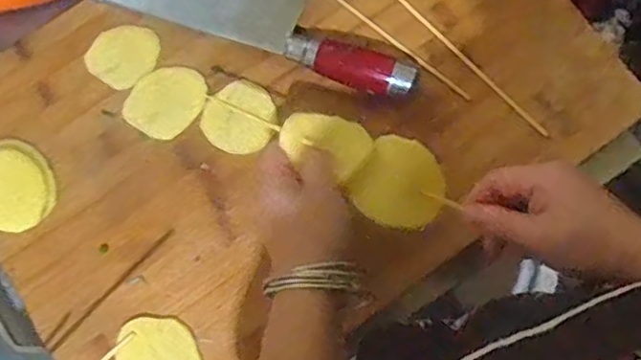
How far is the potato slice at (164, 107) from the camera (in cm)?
51.5
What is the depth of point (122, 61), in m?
0.52
